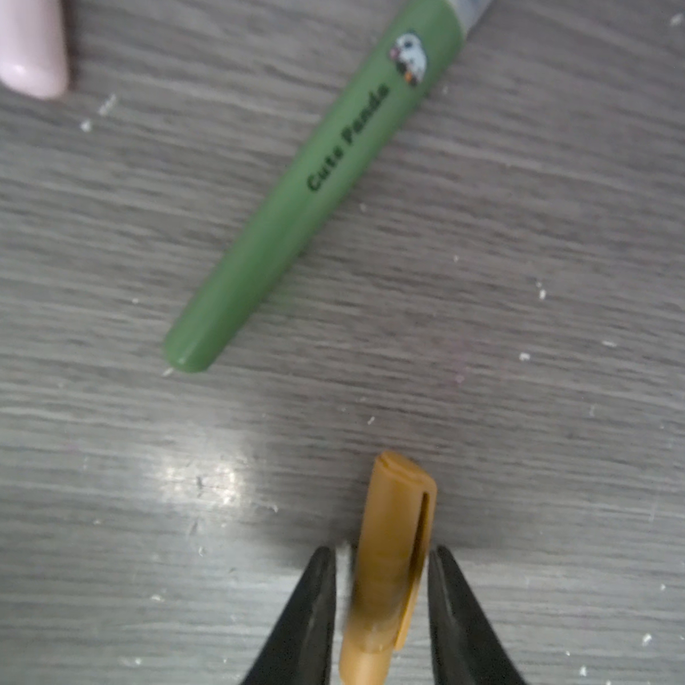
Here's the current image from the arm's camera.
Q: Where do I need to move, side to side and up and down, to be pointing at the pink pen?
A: left 61 millimetres and up 104 millimetres
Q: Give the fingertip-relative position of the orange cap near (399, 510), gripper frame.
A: right 2 millimetres, up 19 millimetres and back 1 millimetre
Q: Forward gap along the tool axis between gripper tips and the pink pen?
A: 16 millimetres
